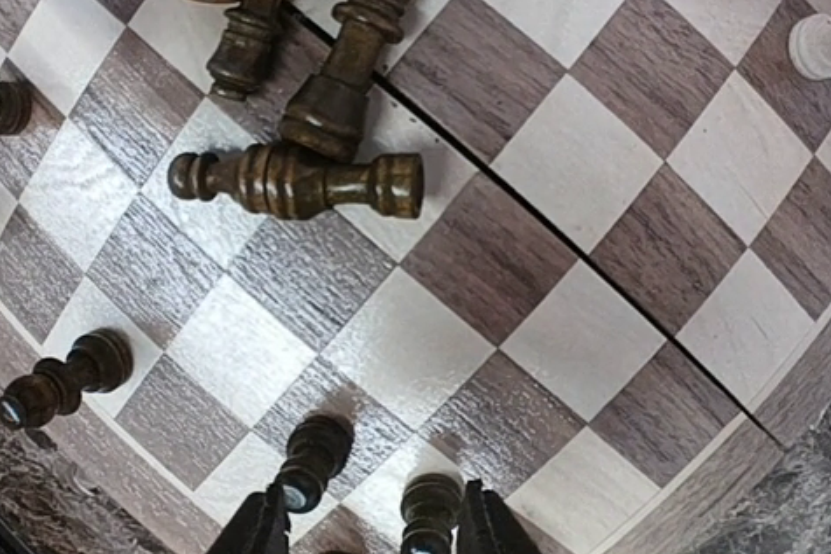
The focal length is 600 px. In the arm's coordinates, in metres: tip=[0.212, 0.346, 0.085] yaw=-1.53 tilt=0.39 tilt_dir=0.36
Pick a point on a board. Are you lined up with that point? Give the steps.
Board: pixel (581, 161)
Going straight down, the gripper lands at: (398, 413)
Error right in the image ≈ 0.041 m
Error up in the image ≈ 0.060 m
Image right, in the arm's axes = (cos(yaw), sin(yaw)) = (cos(-1.53), sin(-1.53)) = (0.041, -0.999)
Image up, in the arm's axes = (-sin(yaw), cos(yaw)) = (0.999, 0.041)
Move = error right × image right + error up × image up = 0.041 × (0.041, -0.999) + 0.060 × (0.999, 0.041) = (0.062, -0.038) m
Goal = tip + move = (0.212, 0.346) + (0.062, -0.038) = (0.274, 0.308) m
Length of the move = √(0.062² + (-0.038)²) = 0.073 m
Lined up (within 0.02 m)? 0.073 ≥ 0.02, so no
